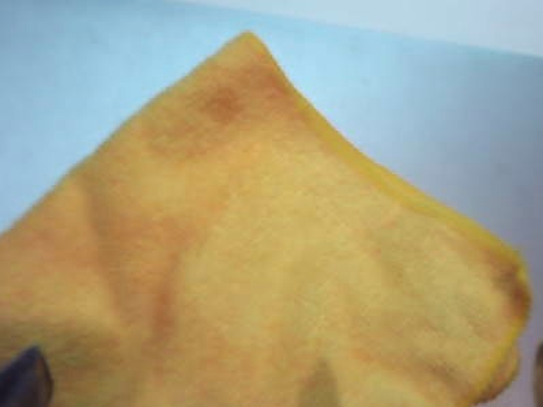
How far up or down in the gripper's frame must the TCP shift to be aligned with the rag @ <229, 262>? Down by 5.7 cm
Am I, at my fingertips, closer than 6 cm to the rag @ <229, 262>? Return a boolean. False
